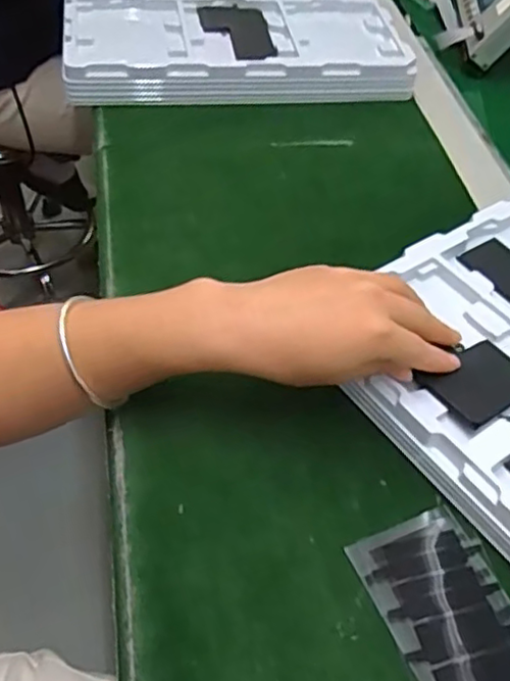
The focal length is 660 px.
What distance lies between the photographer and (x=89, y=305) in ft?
1.20

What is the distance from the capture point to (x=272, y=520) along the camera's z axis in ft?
1.15

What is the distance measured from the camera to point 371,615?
32.4cm

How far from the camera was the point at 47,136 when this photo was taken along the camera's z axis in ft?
3.58

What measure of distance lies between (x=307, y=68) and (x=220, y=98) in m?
0.08

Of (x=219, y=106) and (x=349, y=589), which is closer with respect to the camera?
(x=349, y=589)

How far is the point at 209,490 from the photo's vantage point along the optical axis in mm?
359

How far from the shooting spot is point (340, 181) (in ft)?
1.78

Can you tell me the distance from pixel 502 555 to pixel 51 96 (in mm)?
951

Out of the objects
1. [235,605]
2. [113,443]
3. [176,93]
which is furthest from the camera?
[176,93]

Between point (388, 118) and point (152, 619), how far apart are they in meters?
0.50

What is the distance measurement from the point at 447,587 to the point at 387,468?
0.239 ft

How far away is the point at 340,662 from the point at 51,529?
90.5 cm

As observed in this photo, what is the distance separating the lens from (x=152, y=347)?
1.105 feet

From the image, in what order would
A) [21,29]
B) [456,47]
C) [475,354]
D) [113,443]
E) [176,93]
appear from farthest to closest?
[21,29] > [456,47] > [176,93] > [475,354] > [113,443]

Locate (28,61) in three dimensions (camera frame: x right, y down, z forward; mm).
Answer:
(-366, -447, 1076)

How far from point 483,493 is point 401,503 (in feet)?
0.15

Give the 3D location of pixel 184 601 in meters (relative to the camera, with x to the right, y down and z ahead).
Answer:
(-0.035, 0.128, 0.316)

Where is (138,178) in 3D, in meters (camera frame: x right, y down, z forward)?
(-0.096, -0.132, 0.543)

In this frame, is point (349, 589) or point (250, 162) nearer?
point (349, 589)

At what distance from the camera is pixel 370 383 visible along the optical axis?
386 millimetres

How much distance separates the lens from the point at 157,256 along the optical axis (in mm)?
495

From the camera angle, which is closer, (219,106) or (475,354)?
(475,354)
